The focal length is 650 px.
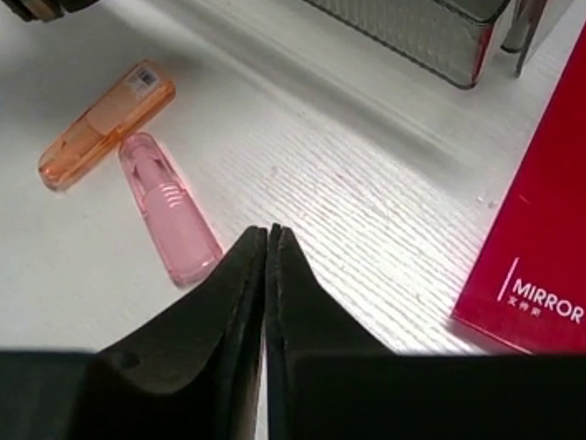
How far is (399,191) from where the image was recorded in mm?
320

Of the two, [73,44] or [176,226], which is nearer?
[176,226]

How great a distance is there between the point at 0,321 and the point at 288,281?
10.22 inches

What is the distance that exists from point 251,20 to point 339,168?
0.347ft

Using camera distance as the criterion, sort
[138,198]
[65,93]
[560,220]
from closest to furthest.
1. [560,220]
2. [138,198]
3. [65,93]

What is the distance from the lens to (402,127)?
331 millimetres

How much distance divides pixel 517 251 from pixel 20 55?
0.295m

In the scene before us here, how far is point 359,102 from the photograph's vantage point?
1.111 feet

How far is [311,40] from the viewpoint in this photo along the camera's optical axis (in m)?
0.355

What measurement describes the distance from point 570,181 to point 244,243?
0.219 m

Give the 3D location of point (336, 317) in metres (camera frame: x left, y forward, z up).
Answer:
(-0.006, 0.095, -0.014)

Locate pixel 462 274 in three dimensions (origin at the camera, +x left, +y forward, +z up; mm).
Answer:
(-78, 303, -25)

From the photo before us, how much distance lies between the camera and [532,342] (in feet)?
0.906

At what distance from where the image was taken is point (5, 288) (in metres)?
0.329

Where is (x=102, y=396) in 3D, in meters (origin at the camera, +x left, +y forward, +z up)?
(0.011, 0.037, -0.010)

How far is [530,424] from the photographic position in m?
0.033

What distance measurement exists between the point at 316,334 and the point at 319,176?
9.55 inches

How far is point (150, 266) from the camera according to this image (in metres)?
0.323

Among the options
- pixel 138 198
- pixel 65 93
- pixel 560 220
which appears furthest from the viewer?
pixel 65 93

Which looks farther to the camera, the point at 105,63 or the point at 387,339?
the point at 105,63

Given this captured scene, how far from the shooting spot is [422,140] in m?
0.327

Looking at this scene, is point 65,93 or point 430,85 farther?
point 65,93

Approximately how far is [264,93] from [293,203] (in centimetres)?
6.6
